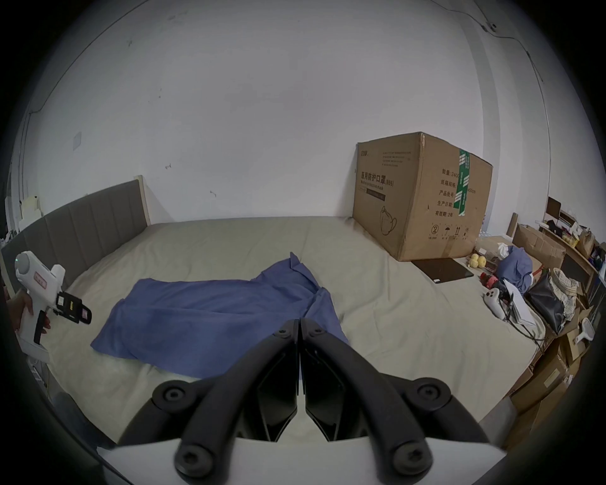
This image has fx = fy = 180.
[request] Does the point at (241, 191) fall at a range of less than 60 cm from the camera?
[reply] no
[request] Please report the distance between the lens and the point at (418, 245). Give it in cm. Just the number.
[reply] 62.7
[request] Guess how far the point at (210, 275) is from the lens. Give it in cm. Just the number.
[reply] 53.1
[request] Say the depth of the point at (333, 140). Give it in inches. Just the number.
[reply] 38.6
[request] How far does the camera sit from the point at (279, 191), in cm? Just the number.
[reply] 109.0
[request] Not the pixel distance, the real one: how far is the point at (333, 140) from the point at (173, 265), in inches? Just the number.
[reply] 42.0
